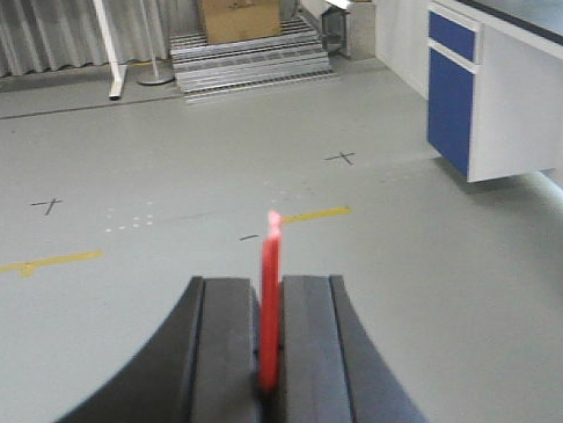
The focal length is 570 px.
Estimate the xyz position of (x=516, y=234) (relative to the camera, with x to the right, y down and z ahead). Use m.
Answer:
(0.774, 0.074, 1.930)

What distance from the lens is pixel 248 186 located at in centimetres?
235.7

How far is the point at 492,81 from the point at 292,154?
3.162 ft

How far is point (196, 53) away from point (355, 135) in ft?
4.310

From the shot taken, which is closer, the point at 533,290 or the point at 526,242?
the point at 533,290

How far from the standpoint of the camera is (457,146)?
2.118m

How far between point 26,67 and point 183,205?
2332 millimetres

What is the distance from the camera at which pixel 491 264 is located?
5.938ft

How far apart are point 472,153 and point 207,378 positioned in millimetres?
2054

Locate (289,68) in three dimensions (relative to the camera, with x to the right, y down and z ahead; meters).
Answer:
(0.046, -0.863, 3.408)

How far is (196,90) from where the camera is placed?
334.3cm

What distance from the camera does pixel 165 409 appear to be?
80mm

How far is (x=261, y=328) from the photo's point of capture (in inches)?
4.01

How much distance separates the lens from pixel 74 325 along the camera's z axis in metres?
1.729

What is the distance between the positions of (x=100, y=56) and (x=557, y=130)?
303.8 centimetres

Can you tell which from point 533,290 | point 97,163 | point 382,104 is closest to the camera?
point 533,290

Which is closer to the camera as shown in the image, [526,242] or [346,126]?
[526,242]

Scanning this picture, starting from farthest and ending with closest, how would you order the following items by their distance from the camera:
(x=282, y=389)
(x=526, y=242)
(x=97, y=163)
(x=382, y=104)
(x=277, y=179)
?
(x=382, y=104)
(x=97, y=163)
(x=277, y=179)
(x=526, y=242)
(x=282, y=389)

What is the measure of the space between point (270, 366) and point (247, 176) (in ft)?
7.665

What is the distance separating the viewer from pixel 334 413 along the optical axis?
3.22 inches

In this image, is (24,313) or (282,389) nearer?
(282,389)

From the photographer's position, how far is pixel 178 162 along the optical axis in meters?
2.591

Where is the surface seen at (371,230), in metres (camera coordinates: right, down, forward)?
(0.314, 0.064, 2.016)
